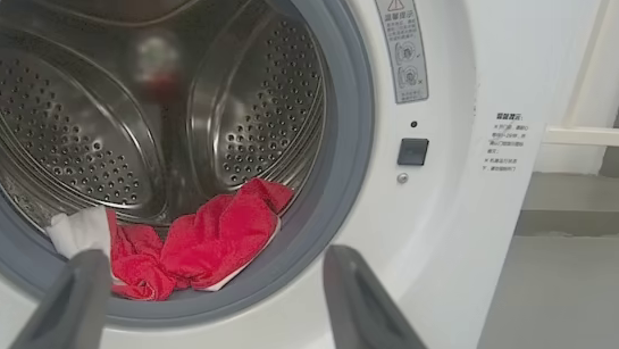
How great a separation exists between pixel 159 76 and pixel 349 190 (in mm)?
399

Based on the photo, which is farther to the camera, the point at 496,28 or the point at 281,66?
the point at 281,66

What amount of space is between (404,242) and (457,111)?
0.387 ft

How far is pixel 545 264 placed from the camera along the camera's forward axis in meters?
1.39

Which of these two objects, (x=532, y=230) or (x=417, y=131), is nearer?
(x=417, y=131)

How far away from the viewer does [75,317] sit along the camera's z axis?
0.08m

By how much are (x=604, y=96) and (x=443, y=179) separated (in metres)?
1.42

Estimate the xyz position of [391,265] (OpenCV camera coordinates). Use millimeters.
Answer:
(70, 81, 497)

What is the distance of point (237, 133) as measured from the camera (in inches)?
31.03

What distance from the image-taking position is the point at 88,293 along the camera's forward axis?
88 millimetres

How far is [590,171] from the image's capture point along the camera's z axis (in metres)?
1.85

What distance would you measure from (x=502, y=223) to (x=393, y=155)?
110 mm

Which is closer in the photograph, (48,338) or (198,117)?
(48,338)

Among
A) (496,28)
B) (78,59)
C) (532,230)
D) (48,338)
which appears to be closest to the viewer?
(48,338)

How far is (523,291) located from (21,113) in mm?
1060

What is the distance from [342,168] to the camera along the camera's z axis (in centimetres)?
45.2

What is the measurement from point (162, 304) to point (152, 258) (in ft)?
0.16

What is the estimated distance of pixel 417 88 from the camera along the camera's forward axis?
445mm

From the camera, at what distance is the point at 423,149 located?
46.4 centimetres

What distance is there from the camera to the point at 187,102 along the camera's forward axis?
759mm

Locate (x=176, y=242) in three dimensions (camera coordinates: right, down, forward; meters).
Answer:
(-0.123, 0.064, 0.503)

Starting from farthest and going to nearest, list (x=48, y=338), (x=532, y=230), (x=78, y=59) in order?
(x=532, y=230) → (x=78, y=59) → (x=48, y=338)

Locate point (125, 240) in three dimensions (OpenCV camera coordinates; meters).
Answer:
(-0.176, 0.064, 0.510)
